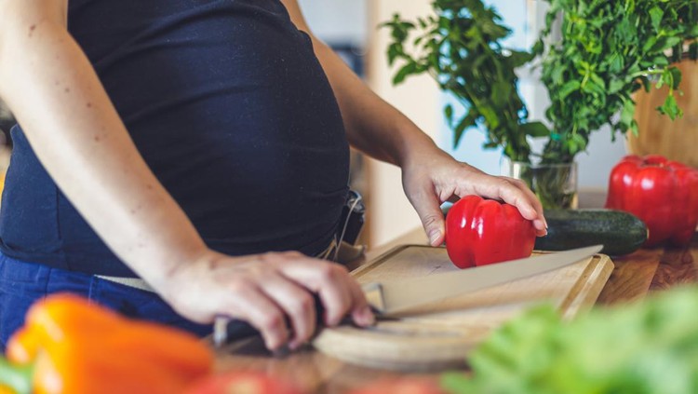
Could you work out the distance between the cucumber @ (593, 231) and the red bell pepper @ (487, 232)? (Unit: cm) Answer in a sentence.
A straight line from the cucumber @ (593, 231) to the red bell pepper @ (487, 232) would be 21.2 cm long.

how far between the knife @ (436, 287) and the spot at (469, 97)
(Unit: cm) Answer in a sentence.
The Euclidean distance from the knife @ (436, 287) to the spot at (469, 97) measures 60.0 cm.

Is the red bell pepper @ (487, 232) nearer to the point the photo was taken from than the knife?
no

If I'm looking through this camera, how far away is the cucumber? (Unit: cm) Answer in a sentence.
Seen from the camera, the cucumber lies at a depth of 132.9 cm.

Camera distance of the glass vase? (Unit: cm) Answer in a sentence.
From the lens, the glass vase is about 150.1 cm away.

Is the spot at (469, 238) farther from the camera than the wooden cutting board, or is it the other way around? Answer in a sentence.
Of the spot at (469, 238) and the wooden cutting board, the camera is farther from the spot at (469, 238).

